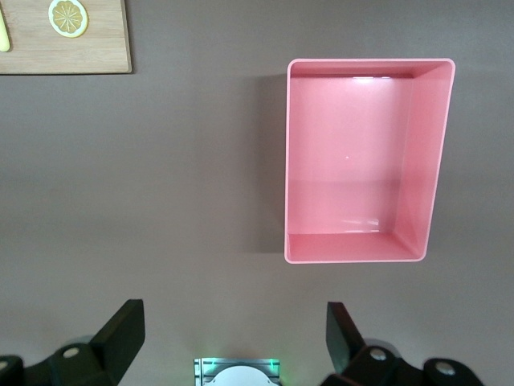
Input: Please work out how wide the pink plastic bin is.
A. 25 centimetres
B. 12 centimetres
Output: A
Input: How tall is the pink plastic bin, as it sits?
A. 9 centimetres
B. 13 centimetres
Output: A
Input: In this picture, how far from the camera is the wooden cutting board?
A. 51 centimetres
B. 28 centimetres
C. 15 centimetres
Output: A
